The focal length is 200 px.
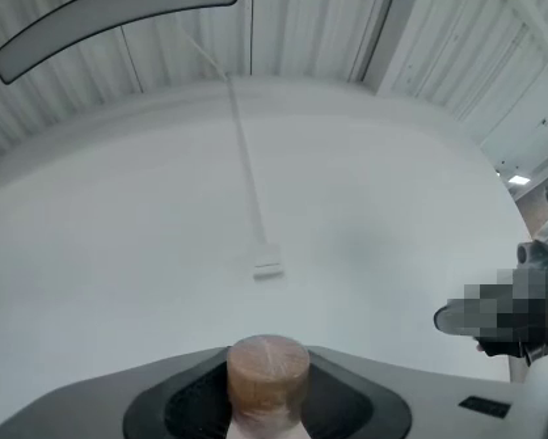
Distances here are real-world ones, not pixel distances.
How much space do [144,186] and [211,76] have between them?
3.232ft

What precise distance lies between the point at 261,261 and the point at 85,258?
0.617 m

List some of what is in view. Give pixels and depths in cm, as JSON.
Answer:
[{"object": "brown cork-like cap", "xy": [268, 375], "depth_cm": 6.6}]

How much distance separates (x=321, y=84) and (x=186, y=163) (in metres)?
1.107

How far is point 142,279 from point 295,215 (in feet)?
1.743

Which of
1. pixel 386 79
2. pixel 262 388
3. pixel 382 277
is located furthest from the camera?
pixel 386 79

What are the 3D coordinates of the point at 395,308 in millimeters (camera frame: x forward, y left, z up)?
(531, -387, -270)

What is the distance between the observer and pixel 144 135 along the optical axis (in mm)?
845

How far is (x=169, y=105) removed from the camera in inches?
39.23

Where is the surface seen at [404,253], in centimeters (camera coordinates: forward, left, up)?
(63.7, -47.1, -11.1)

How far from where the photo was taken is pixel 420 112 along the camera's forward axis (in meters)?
1.317

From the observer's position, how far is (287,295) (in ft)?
1.733

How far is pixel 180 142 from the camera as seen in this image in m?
0.824

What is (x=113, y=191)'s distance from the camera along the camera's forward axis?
0.661 metres

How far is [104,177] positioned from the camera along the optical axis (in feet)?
2.287

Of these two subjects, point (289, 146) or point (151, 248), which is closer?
point (151, 248)

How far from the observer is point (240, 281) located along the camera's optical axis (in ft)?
1.762

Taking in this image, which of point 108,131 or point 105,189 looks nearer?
point 105,189
